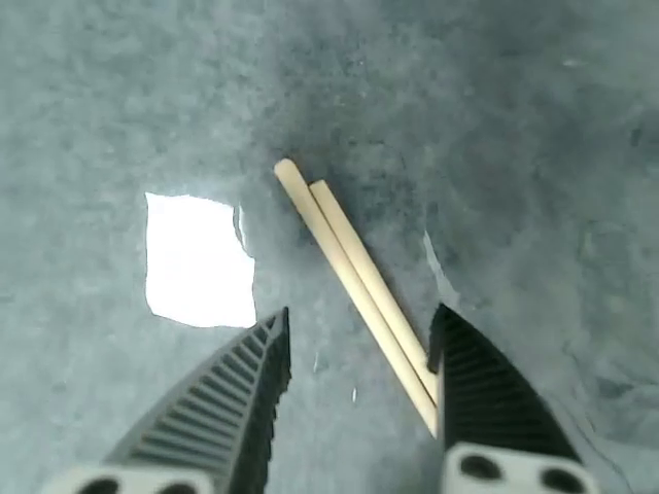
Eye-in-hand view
1. How far is the point at column 531, row 298 from me, looking through this camera (millimetres)? No need to be exact. Answer in a sentence.
The camera depth at the point at column 531, row 298 is 145 millimetres.
2. Which is nearer in depth, the point at column 327, row 425 or the point at column 271, row 336? Answer in a sentence.
Of the point at column 327, row 425 and the point at column 271, row 336, the one in front from the camera's view is the point at column 271, row 336.
3. Range to the point at column 482, row 48 (millimetres)? No need to be exact. Answer in a sentence.
The z-distance from the camera to the point at column 482, row 48 is 118 millimetres.
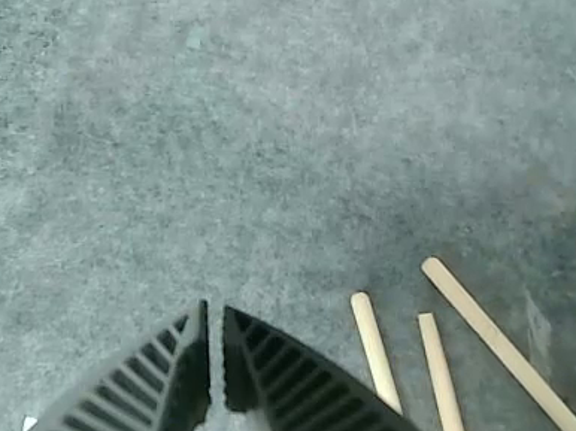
4. How far is the point at column 170, row 251 from me, looking through this camera (millimetres)? No need to be exact. Answer in a sentence.
The camera depth at the point at column 170, row 251 is 213 millimetres.
5. Which is nearer in depth, the point at column 314, row 387 or the point at column 429, row 140? Answer in a sentence.
Of the point at column 314, row 387 and the point at column 429, row 140, the one in front from the camera's view is the point at column 314, row 387.
6. Range to the point at column 327, row 54 (millimetres)? No need to be exact. Answer in a sentence.
The z-distance from the camera to the point at column 327, row 54 is 219 millimetres.
